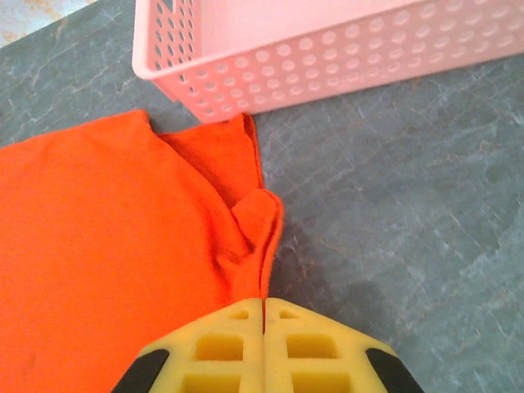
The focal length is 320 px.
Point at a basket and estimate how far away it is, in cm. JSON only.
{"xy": [226, 57], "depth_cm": 20.5}
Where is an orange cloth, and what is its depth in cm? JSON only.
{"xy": [137, 231], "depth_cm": 26.2}
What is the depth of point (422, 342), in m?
0.196
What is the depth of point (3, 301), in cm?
27.2
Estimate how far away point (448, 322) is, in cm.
19.6
